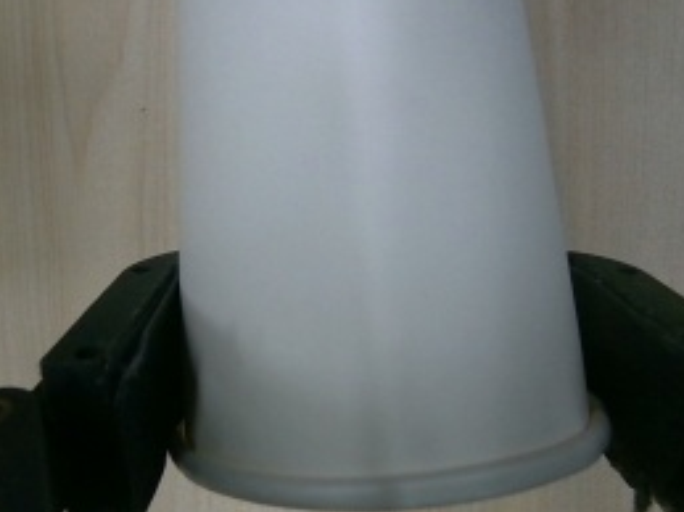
Find the distance between the cup at [371, 223] and the camera. 6.8 cm.
depth from camera for pixel [600, 180] 16.3 cm.
Which is farther from the spot the photo was taken from, pixel [357, 14] or pixel [574, 72]? Pixel [574, 72].
Checking: how far is pixel [394, 307] from my camera right now? 6.8 cm.
what depth is pixel [452, 391] at 6.7 cm.
Give me the depth of pixel [463, 510]. 17.2 cm.
